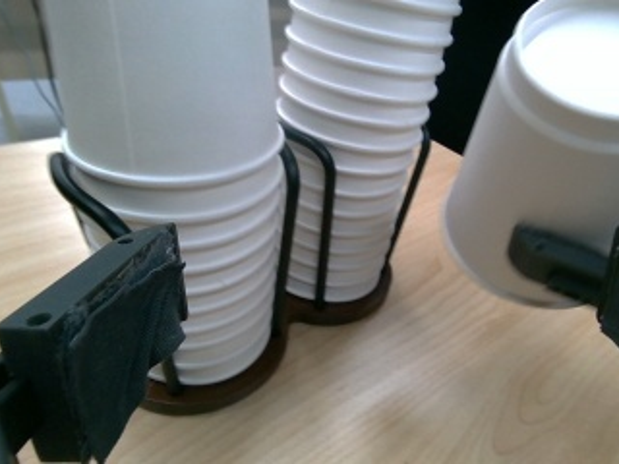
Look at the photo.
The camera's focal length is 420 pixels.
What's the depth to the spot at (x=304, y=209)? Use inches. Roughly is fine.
It's roughly 10 inches from the lens.
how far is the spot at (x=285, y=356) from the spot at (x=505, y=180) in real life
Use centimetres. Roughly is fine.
My estimate is 17 centimetres.
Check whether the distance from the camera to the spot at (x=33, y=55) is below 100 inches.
yes
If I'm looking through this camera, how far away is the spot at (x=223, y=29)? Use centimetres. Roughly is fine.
The depth is 14 centimetres.
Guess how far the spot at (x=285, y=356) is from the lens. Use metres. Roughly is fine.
About 0.26 metres from the camera.
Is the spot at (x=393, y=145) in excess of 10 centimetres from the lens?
yes
